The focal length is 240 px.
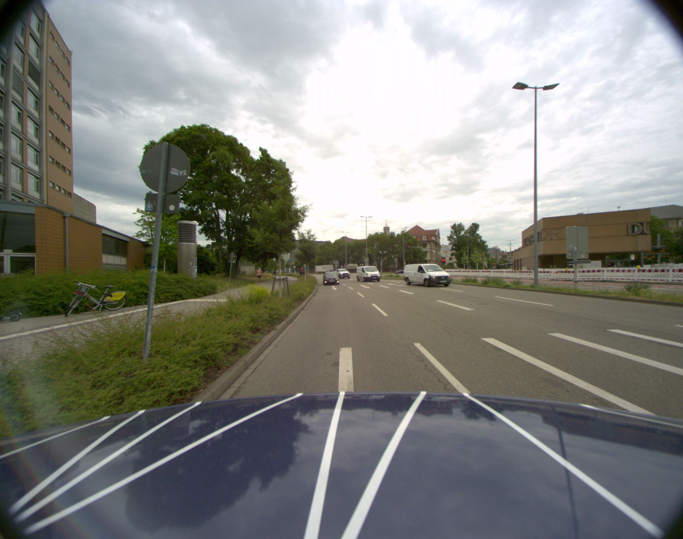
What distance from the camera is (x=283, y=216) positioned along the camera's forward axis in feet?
33.2

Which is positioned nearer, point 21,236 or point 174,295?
point 174,295

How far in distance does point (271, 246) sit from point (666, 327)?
37.9 feet

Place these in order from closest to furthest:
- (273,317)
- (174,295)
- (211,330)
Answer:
(211,330)
(273,317)
(174,295)

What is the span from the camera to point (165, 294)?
1086 cm

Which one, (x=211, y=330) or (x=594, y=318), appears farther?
(x=594, y=318)

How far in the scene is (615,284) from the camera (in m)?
18.8

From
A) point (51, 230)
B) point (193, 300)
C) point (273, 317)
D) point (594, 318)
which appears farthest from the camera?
point (51, 230)

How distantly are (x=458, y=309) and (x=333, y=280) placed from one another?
17462mm

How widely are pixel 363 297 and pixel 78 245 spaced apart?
61.7ft

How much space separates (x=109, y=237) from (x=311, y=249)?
669 inches

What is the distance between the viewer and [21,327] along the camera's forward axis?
687 cm

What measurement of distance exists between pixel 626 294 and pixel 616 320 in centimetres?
613

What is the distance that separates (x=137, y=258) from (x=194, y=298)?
19.8 meters

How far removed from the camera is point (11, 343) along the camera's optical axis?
17.3ft

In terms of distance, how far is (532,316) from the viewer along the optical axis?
298 inches

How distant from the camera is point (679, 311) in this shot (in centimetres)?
738

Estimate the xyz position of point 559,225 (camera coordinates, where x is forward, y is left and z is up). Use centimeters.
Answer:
(2974, -2679, 577)

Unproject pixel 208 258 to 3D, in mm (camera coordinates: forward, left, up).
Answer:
(37486, 21060, 2125)

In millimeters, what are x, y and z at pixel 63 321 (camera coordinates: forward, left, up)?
(7471, 8696, -1528)

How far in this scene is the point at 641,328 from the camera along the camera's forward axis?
19.1 ft

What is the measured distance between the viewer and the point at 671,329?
5.64 m

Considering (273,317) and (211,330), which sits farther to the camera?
(273,317)
